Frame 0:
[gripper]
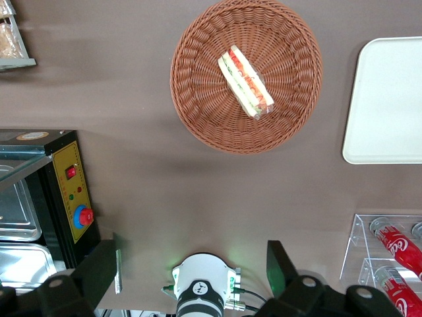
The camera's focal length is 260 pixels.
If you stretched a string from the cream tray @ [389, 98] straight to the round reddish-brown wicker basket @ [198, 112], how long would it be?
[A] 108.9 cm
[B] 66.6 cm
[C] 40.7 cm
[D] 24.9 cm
C
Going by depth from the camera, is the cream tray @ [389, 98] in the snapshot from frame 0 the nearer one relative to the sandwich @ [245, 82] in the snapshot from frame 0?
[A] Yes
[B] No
B
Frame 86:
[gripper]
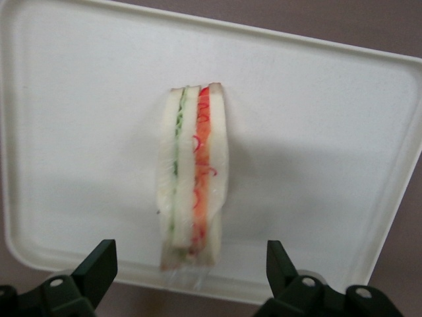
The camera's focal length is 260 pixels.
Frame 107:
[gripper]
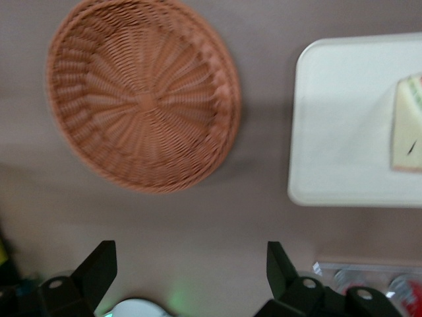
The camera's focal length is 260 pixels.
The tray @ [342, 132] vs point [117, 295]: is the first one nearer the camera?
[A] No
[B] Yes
B
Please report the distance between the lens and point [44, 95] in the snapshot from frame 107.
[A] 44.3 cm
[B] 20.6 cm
A
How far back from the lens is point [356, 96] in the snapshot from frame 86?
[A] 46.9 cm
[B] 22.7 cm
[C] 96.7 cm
B
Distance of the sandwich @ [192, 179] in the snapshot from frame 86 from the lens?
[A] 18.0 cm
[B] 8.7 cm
A
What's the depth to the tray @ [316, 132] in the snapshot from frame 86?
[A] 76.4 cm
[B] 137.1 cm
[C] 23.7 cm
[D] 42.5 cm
C
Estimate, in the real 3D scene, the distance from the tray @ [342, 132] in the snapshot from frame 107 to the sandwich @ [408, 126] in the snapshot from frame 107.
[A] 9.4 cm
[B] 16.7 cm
A
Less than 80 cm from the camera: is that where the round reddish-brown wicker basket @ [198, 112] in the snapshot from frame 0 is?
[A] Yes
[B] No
A
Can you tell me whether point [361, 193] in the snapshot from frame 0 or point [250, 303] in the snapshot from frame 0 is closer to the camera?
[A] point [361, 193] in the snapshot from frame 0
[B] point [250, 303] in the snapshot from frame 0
A
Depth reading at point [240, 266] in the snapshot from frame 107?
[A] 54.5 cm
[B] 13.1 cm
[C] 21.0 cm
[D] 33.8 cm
A
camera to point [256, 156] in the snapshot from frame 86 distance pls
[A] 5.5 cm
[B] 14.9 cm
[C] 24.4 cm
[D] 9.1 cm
C
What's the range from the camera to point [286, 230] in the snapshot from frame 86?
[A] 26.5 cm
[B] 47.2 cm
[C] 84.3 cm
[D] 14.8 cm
A
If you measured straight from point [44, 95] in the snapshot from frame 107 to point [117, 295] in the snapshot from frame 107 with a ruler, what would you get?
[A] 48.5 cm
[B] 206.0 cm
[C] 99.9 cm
A
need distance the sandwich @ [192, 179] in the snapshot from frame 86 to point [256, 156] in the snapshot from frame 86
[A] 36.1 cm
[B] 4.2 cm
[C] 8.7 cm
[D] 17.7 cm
C
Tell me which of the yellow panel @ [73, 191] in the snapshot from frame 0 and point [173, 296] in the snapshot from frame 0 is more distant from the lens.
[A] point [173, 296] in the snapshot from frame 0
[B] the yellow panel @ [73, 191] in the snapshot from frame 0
A
